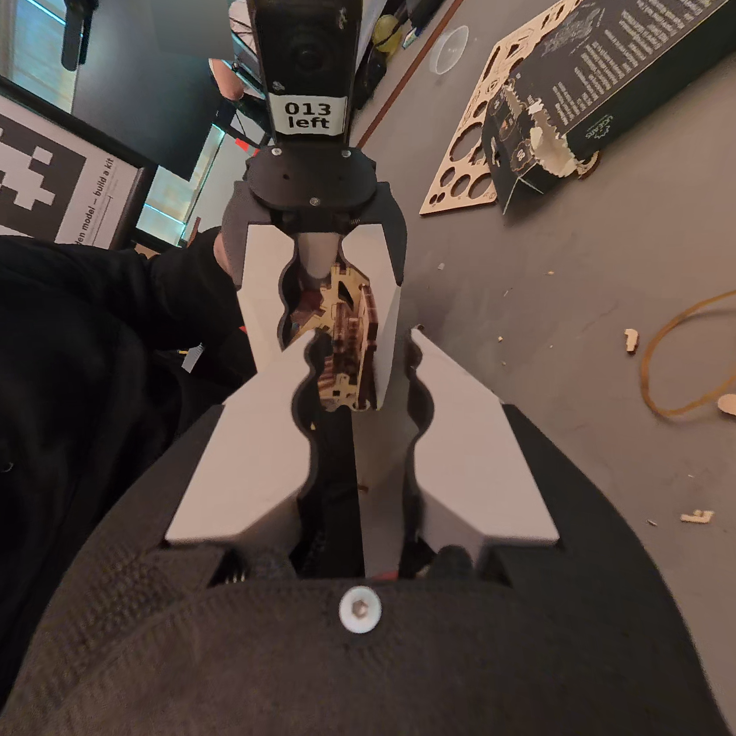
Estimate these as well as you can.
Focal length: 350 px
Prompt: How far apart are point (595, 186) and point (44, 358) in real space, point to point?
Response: 40.3cm.

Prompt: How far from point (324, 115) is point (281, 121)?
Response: 2.4cm.

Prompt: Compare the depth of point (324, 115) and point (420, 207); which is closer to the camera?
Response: Point (324, 115).

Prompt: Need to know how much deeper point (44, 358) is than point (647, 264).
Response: 11.6cm.

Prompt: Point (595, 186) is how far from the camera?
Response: 19.5cm.

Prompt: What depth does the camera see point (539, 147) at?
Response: 20.4cm.

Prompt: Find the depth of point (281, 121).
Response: 19.1cm.

